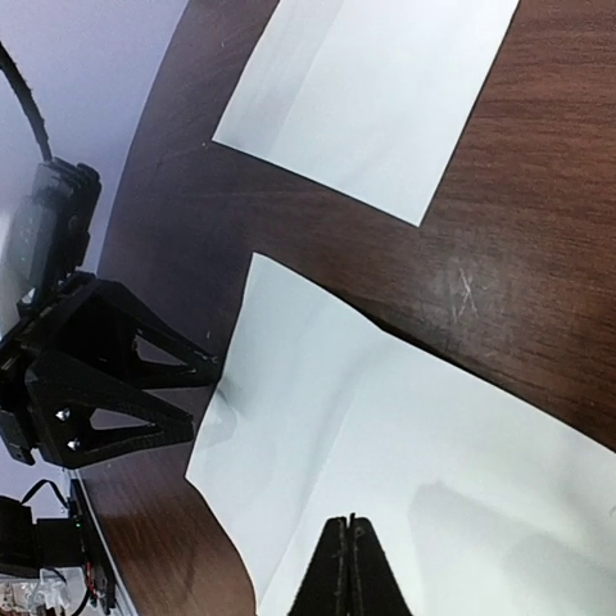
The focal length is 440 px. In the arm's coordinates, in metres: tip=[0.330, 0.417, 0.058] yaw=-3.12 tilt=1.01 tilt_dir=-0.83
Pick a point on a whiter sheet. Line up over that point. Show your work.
Whiter sheet: pixel (502, 512)
Going straight down, the gripper lands at: (450, 508)
Error right in the picture ≈ 0.017 m
Error up in the picture ≈ 0.000 m
Picture right, in the arm's axes = (cos(yaw), sin(yaw)) = (cos(-3.12), sin(-3.12)) = (-1.000, -0.022)
Picture up, in the arm's axes = (-sin(yaw), cos(yaw)) = (0.022, -1.000)
Move = error right · picture right + error up · picture up = 0.017 · (-1.000, -0.022) + 0.000 · (0.022, -1.000) = (-0.017, 0.000) m
New position = tip + move = (0.330, 0.417) + (-0.017, 0.000) = (0.313, 0.417) m
Length of the move = √((-0.017)² + 0.000²) = 0.017 m
Already lined up (within 0.02 m)? 0.017 < 0.02, so yes
